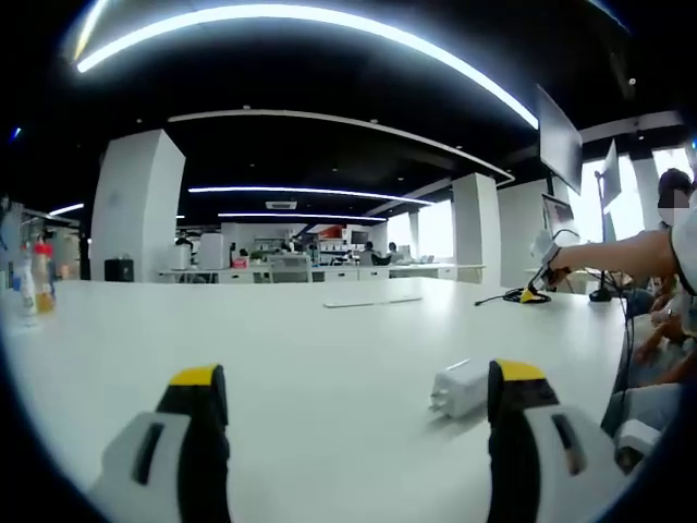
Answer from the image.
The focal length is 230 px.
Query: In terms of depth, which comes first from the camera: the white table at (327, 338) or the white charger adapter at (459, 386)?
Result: the white charger adapter
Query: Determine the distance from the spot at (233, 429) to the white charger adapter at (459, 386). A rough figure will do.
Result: 17 cm
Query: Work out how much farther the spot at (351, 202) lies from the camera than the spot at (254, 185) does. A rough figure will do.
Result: 128 cm
